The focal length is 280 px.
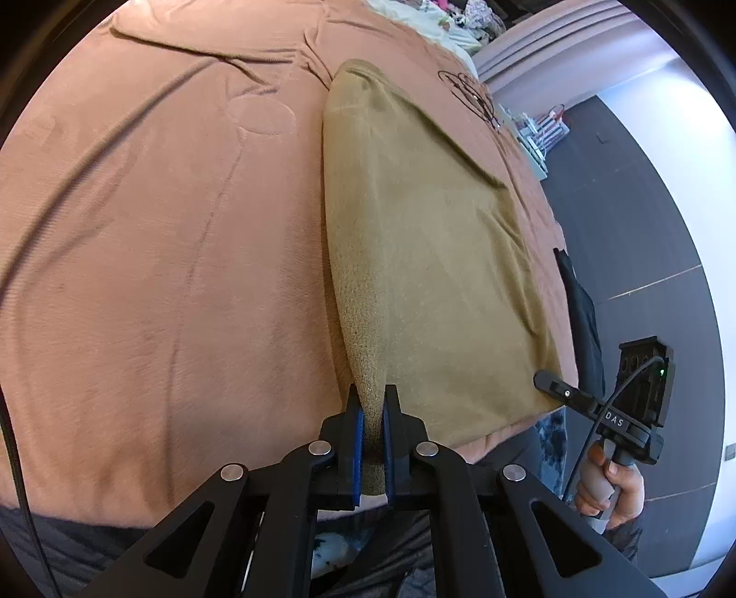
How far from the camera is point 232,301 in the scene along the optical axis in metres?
0.115

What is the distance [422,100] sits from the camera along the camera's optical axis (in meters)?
0.348

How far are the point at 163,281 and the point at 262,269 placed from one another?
4.8 centimetres

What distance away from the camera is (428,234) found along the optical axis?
208 millimetres

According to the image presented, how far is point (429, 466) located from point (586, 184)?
191.0 cm

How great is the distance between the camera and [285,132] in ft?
0.528

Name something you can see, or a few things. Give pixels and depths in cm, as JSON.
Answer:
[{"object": "olive garment", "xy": [442, 258], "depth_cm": 20.9}, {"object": "bed", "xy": [161, 230], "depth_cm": 10.0}]

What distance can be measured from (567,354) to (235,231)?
0.501 metres

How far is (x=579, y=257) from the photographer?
1.257 meters

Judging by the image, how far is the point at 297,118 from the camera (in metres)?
0.172

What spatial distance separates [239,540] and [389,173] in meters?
0.229

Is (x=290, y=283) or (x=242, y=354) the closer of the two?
(x=242, y=354)

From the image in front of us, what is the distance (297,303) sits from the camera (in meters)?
0.136

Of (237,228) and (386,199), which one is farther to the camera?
(386,199)

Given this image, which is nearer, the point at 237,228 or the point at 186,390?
the point at 186,390

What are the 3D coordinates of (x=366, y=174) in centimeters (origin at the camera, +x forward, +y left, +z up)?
(15.7, 0.2, 8.7)

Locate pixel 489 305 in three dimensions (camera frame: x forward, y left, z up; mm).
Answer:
(231, -104, 10)

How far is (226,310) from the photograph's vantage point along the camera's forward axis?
0.368 feet
